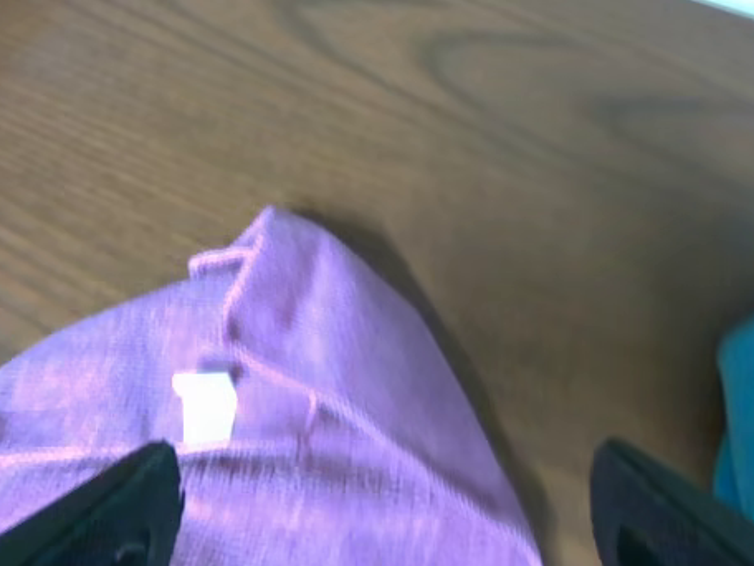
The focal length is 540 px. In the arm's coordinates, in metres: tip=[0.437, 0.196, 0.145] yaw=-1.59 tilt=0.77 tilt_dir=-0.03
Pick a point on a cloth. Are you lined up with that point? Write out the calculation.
Cloth: at (351, 494)
Where the gripper would land if lowered straight down: (371, 478)
Error right in the picture ≈ -0.008 m
Error up in the picture ≈ -0.006 m
Picture right, in the arm's axes = (cos(yaw), sin(yaw)) = (cos(-1.59), sin(-1.59)) = (-0.019, -1.000)
Picture up, in the arm's axes = (-sin(yaw), cos(yaw)) = (1.000, -0.019)
Move = error right × picture right + error up × picture up = -0.008 × (-0.019, -1.000) + (-0.006) × (1.000, -0.019) = (-0.006, 0.008) m
New position = tip + move = (0.437, 0.196) + (-0.006, 0.008) = (0.431, 0.204) m
Length of the move = √((-0.006)² + 0.008²) = 0.010 m
Lined up (within 0.02 m)? 0.010 < 0.02, so yes
